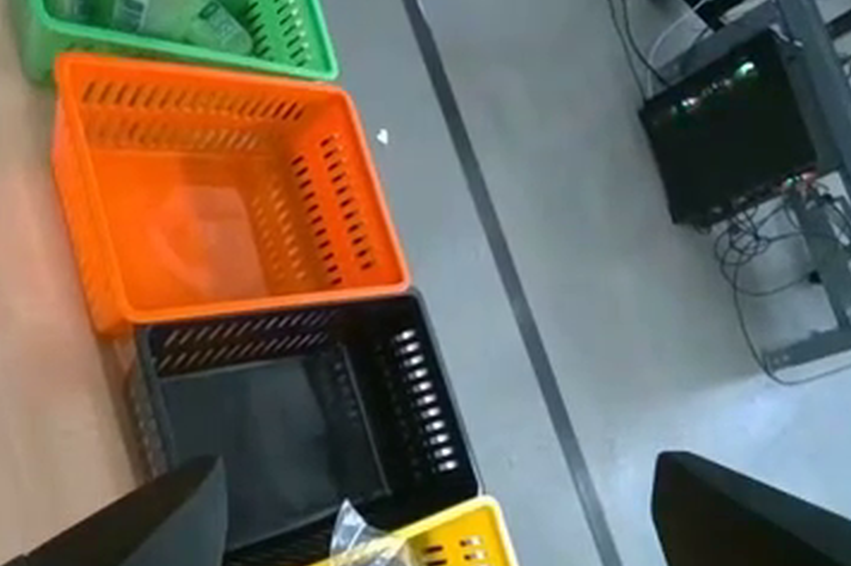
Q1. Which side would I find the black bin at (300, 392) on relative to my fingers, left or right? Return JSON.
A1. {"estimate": "left"}

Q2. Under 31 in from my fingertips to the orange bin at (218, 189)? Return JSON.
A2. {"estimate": true}

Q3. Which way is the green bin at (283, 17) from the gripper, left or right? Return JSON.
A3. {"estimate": "left"}

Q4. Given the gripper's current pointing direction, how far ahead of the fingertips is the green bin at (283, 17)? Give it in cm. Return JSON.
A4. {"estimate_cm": 35.2}

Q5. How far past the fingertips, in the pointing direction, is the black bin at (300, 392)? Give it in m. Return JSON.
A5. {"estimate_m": 0.262}

